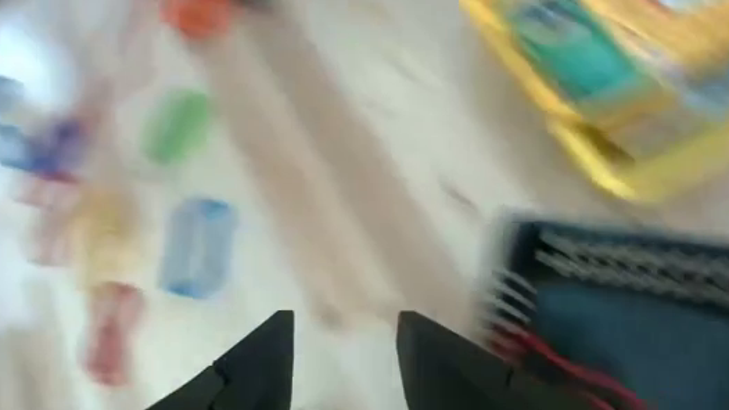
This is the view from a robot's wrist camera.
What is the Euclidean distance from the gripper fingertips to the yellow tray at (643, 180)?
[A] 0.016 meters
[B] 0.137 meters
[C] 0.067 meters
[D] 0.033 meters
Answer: [B]
